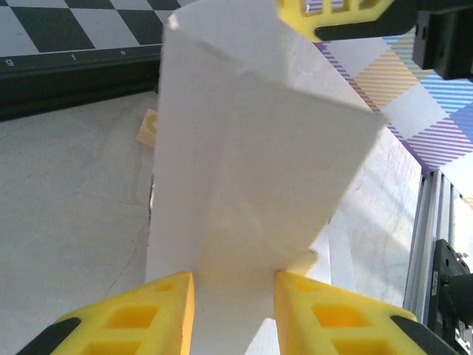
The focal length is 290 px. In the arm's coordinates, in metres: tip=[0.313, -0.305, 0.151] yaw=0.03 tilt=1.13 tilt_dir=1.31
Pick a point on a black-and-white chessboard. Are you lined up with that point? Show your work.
Black-and-white chessboard: at (45, 33)
Spot straight below the gripper: (234, 288)
Gap right in the image: about -0.106 m
Gap up in the image: about 0.175 m
Image right, in the arm's axes = (cos(yaw), sin(yaw)) = (cos(0.03), sin(0.03)) = (1.000, 0.030)
Image up, in the arm's axes = (-sin(yaw), cos(yaw)) = (-0.030, 1.000)
Move = gap right * image right + gap up * image up = -0.106 * (1.000, 0.030) + 0.175 * (-0.030, 1.000) = (-0.111, 0.172) m
Target = tip + move = (0.313, -0.305) + (-0.111, 0.172) = (0.202, -0.133) m
Distance to move = sqrt((-0.111)^2 + 0.172^2) = 0.205 m
Lined up (within 0.02 m)? 0.205 >= 0.02, so no
